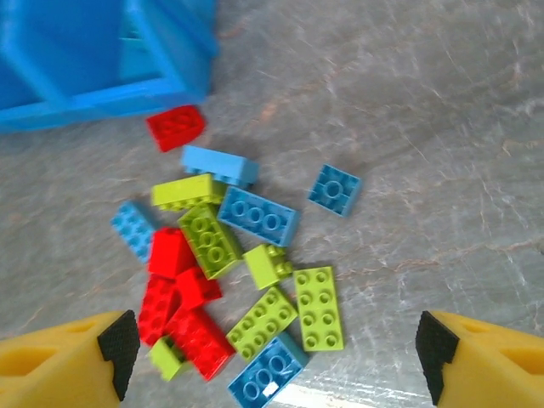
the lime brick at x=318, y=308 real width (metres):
0.03
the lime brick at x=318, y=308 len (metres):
0.06
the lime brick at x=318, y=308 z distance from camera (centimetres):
26
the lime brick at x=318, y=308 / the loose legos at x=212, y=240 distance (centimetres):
11
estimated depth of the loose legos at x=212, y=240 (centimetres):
30
